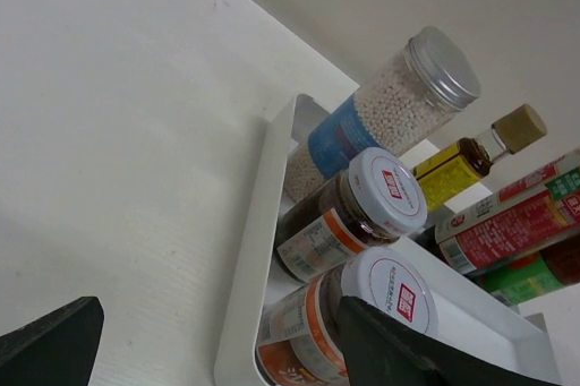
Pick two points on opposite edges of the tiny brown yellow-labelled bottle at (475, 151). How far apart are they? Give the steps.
True size: about 3.2 cm
Edges: (467, 138), (489, 171)
Apparent size = sqrt((489 - 467)^2 + (171 - 138)^2) = 40 px
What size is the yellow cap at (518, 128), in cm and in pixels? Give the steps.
True size: about 3.2 cm
Edges: (502, 139), (540, 116)
Apparent size = sqrt((540 - 502)^2 + (139 - 116)^2) = 44 px
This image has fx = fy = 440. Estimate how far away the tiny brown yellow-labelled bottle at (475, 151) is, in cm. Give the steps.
Depth = focal length * true size / apparent size = 440 * 3.2 / 40 = 35.2 cm
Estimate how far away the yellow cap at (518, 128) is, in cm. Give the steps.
Depth = focal length * true size / apparent size = 440 * 3.2 / 44 = 32.0 cm
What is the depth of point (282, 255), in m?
0.320
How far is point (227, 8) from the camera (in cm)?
46.6
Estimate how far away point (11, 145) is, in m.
0.257
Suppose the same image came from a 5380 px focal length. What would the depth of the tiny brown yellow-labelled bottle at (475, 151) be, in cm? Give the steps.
Depth = focal length * true size / apparent size = 5380 * 3.2 / 40 = 430.4 cm
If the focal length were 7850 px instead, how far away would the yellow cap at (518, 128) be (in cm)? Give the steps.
Depth = focal length * true size / apparent size = 7850 * 3.2 / 44 = 570.9 cm
